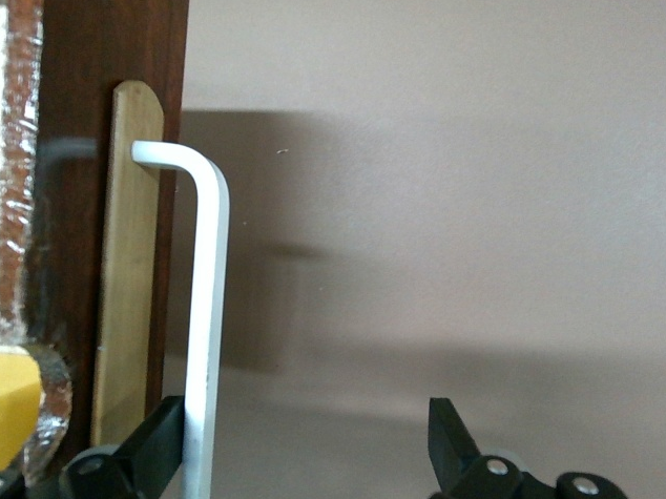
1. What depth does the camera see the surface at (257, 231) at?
approximately 27.9 centimeters
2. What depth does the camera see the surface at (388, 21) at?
approximately 26.6 centimeters
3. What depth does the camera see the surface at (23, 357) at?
approximately 12.6 centimeters
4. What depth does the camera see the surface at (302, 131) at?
approximately 27.4 centimeters
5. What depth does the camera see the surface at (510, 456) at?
approximately 25.3 centimeters
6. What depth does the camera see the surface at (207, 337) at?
approximately 13.5 centimeters
